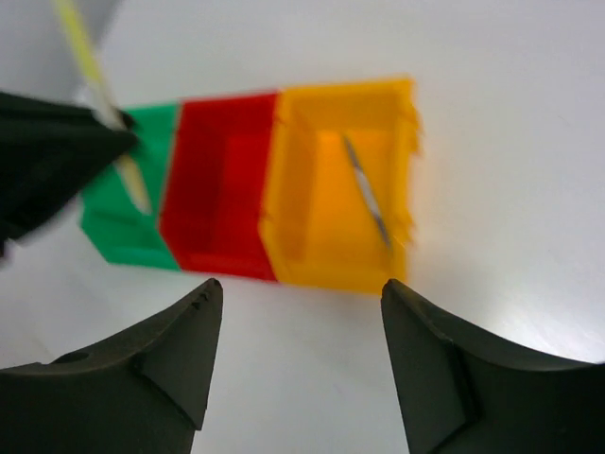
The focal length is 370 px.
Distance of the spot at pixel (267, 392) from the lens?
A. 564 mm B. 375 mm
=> B. 375 mm
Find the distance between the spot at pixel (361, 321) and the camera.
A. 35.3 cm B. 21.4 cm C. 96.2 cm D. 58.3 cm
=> A. 35.3 cm
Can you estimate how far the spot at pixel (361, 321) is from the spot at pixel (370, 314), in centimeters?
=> 1.0 cm
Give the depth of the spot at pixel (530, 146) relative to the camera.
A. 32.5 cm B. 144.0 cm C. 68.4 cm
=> A. 32.5 cm
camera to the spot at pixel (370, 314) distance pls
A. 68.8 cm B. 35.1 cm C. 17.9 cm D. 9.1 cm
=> B. 35.1 cm
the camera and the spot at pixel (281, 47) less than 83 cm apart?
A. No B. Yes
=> B. Yes
